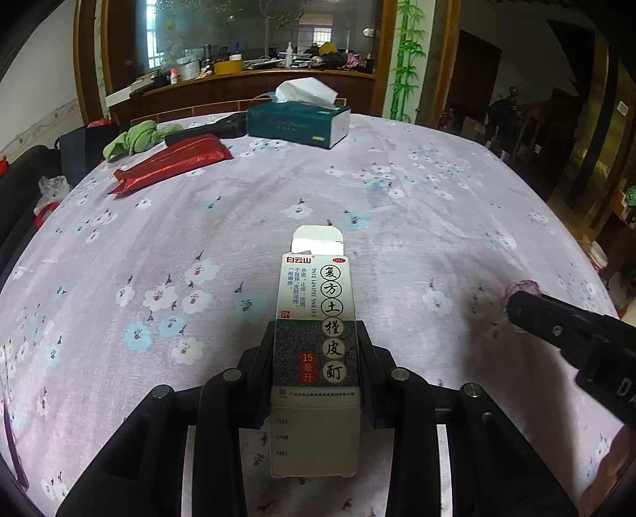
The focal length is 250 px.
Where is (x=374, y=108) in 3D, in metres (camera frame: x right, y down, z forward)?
(0.228, -0.619, 0.814)

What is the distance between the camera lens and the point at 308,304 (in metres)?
0.108

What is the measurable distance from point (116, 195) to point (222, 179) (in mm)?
160

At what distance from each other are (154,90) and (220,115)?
0.624 m

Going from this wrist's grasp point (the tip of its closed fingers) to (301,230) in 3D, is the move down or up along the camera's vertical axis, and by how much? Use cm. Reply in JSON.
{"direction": "up", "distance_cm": 5.7}

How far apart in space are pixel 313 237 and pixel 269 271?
40 mm

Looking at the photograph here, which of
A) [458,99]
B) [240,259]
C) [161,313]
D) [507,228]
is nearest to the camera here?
[161,313]

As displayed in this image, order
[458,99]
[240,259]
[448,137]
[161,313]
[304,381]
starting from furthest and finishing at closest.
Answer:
1. [458,99]
2. [448,137]
3. [240,259]
4. [161,313]
5. [304,381]

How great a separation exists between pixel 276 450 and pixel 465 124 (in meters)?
3.989

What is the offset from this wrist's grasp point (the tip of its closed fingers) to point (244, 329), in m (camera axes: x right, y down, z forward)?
(-0.043, 0.004, 0.008)

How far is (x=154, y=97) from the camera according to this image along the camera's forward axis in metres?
0.671

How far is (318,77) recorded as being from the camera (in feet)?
2.269

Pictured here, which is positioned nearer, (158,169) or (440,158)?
(158,169)

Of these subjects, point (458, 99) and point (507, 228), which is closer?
point (507, 228)

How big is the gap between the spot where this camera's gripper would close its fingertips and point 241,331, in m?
0.046

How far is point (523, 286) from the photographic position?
10.3 cm

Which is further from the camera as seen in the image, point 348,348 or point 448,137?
point 448,137

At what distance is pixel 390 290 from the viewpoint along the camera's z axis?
0.536ft

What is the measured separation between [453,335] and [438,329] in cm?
1.2

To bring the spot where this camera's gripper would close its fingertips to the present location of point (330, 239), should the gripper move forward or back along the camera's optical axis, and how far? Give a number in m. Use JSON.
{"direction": "forward", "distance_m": 0.025}

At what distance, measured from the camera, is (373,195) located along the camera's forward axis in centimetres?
24.4

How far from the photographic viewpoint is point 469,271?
0.180 metres

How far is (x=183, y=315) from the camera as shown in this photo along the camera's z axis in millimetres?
140

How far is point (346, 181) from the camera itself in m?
0.260

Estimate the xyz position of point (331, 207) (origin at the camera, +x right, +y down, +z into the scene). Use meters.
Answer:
(0.013, -0.053, 0.224)

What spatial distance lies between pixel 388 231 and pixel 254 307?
0.425 feet

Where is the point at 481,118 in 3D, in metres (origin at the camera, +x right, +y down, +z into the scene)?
(2.450, -2.166, 2.522)
